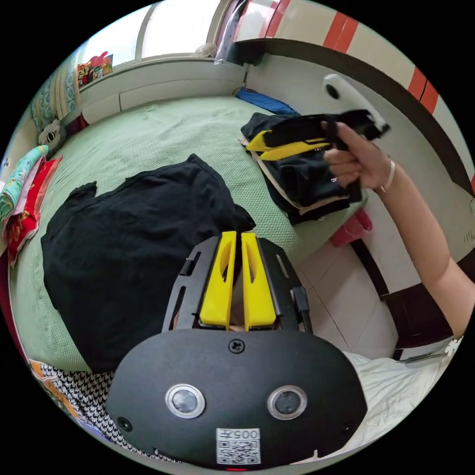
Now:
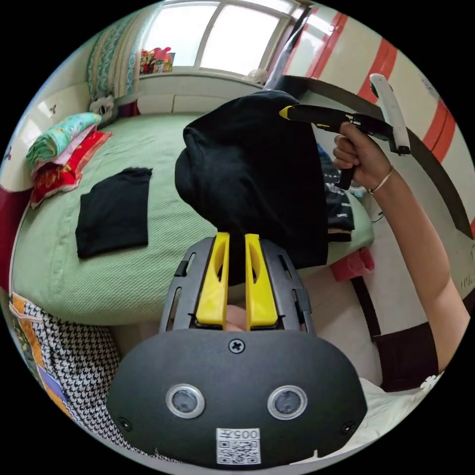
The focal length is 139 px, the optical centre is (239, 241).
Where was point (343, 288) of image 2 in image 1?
[343, 253]
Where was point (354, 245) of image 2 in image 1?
[350, 211]
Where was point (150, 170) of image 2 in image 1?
[93, 184]
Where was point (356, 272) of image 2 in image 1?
[355, 235]
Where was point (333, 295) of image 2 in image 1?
[334, 263]
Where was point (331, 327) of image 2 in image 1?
[339, 297]
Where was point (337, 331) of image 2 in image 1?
[346, 299]
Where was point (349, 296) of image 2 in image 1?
[351, 260]
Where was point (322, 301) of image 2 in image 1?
[324, 272]
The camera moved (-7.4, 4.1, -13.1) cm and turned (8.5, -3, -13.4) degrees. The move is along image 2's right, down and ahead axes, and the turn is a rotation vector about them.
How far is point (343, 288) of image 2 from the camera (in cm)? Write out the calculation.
Match in image 1: (343, 253)
Lens distortion: too large to triangulate
Estimated depth ≈ 131.0 cm
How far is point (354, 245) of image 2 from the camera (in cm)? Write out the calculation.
Match in image 1: (350, 211)
Lens distortion: too large to triangulate
Estimated depth ≈ 75.5 cm
